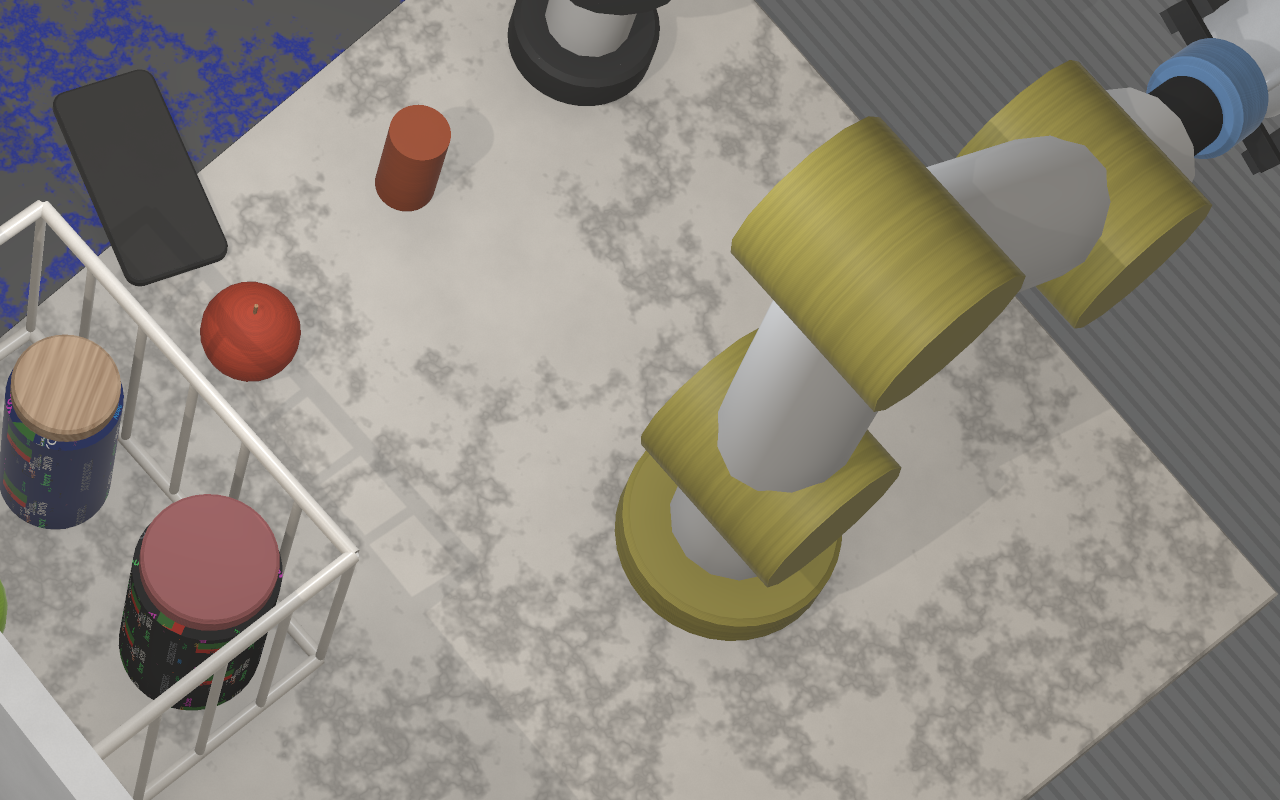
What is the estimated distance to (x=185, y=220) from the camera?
2385 millimetres

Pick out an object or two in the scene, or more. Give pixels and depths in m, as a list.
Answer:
- cylinder [412,157]: 2.361 m

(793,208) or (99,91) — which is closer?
(793,208)

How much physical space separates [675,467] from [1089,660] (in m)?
0.336

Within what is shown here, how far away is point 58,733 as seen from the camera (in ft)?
5.394

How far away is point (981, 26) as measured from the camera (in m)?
3.549

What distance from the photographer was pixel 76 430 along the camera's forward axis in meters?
2.161

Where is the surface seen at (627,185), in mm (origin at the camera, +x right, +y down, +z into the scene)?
(-8, -142, 2467)

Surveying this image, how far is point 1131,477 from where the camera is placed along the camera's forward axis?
245.2 centimetres

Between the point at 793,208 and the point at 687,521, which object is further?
the point at 687,521

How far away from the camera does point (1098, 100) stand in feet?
7.135

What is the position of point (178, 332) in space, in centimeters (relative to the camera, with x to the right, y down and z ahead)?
(-29.3, -4.3, 236.4)

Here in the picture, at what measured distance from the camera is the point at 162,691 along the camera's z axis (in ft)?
7.344

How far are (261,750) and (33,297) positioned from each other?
31.2 centimetres

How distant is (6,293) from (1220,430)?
56.18 inches

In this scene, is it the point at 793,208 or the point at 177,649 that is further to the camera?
the point at 177,649

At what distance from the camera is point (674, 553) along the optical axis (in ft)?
7.646

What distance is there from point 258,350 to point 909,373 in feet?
1.682
